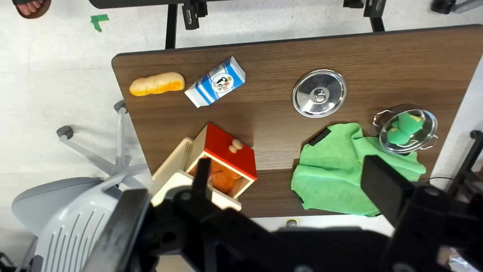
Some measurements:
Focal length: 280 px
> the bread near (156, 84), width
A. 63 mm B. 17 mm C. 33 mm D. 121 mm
C.
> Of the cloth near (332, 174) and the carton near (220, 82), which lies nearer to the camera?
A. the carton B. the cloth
A.
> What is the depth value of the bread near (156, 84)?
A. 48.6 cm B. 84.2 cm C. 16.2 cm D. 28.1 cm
A.
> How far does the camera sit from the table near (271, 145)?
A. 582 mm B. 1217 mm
A.
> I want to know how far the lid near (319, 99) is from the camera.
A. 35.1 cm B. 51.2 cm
B.
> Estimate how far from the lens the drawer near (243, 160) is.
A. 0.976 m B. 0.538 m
B.
